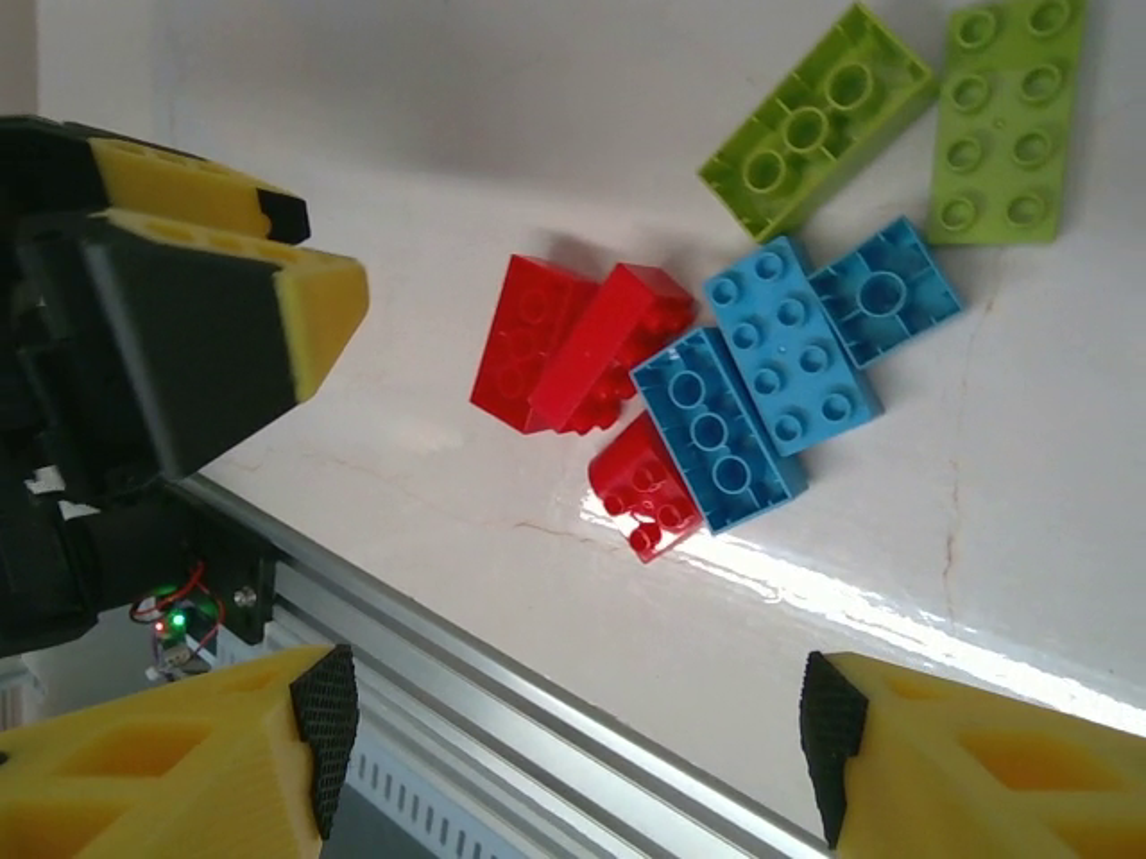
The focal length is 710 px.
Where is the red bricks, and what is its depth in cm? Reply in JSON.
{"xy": [539, 342], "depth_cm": 27.1}
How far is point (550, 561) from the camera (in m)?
0.31
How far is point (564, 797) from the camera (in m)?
0.32
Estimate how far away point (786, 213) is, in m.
0.21
